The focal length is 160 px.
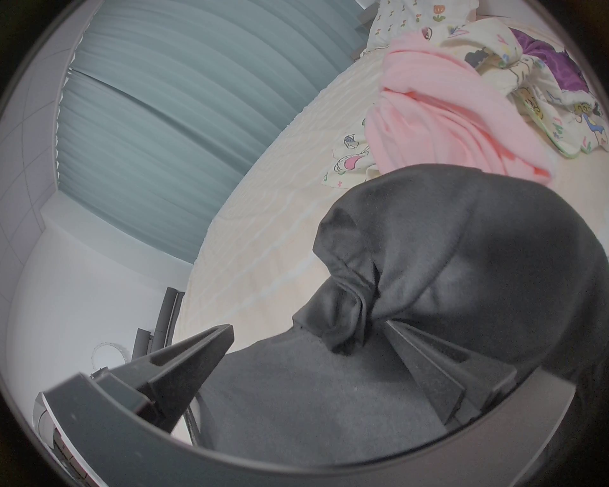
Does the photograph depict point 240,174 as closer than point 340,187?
No

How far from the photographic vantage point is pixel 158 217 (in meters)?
1.541

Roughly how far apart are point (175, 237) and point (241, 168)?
1351 mm

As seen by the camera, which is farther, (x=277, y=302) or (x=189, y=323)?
(x=189, y=323)

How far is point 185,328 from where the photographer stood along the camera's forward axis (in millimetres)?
557

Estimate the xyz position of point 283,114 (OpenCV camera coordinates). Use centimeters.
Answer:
(-15.5, -97.2, 105.0)

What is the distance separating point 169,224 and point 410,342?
232.4 cm

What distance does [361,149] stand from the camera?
6.92 inches

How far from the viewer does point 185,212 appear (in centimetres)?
156.9

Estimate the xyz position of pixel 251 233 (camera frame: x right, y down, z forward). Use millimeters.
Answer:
(-131, -25, 393)

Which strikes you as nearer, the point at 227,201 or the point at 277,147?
the point at 277,147

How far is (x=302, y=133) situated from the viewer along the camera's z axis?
1.634 ft

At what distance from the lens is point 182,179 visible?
1.292m

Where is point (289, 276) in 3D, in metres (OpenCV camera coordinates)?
(-0.019, 0.043, 0.209)

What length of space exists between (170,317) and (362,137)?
99.91 inches

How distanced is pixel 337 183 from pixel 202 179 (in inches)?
62.73

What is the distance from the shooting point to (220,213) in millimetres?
1060

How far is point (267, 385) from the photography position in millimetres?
143

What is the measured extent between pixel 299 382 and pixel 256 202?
46.3 centimetres

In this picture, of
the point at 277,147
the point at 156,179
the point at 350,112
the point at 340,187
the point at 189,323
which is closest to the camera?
the point at 340,187

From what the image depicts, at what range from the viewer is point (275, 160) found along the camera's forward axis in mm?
567

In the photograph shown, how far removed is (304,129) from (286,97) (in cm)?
82.7

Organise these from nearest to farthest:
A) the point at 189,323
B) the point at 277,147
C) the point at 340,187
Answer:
the point at 340,187 → the point at 189,323 → the point at 277,147
